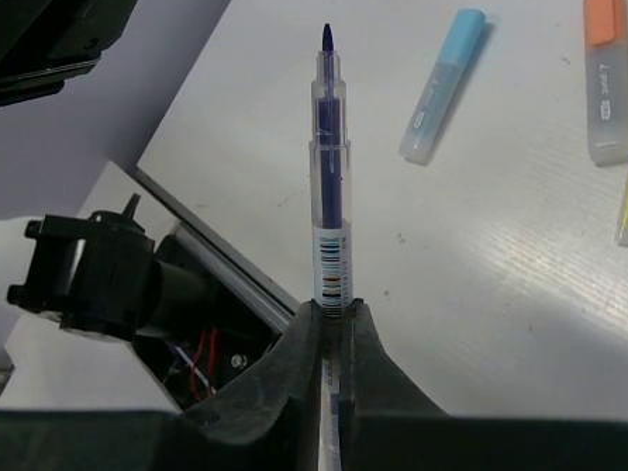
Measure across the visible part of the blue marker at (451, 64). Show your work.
True size ~ 11.8 cm
Edges: (410, 161), (475, 10)
Size in pixels = sqrt((475 - 410)**2 + (161 - 10)**2) = 164 px
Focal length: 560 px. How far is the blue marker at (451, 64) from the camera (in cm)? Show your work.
Depth = focal length * true size / size in pixels = 560 * 11.8 / 164 = 40.3 cm
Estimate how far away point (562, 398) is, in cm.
29.6
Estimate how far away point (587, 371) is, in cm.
29.3
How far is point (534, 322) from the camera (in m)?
0.318
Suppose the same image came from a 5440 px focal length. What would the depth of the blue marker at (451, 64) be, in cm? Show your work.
Depth = focal length * true size / size in pixels = 5440 * 11.8 / 164 = 391.4 cm
